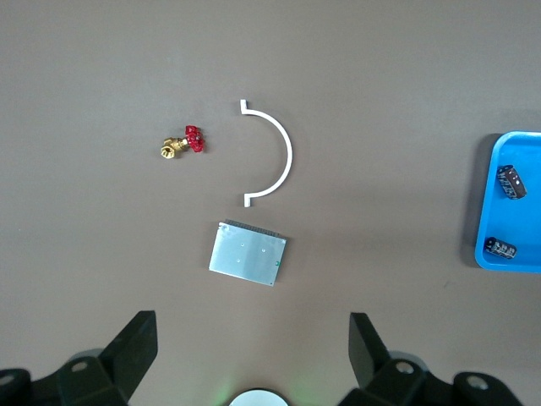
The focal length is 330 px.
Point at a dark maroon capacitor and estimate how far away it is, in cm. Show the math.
Pixel: (510, 179)
Endpoints: (503, 166), (518, 198)
Span in the image = sqrt((518 - 503)^2 + (198 - 166)^2) = 35 px
Actual span ≈ 6.6 cm
Depth = focal length * actual span / span in the image = 330 * 6.6 / 35 = 62.2 cm
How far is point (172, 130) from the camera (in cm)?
62.5
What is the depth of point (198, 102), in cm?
61.5
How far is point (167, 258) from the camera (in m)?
0.671
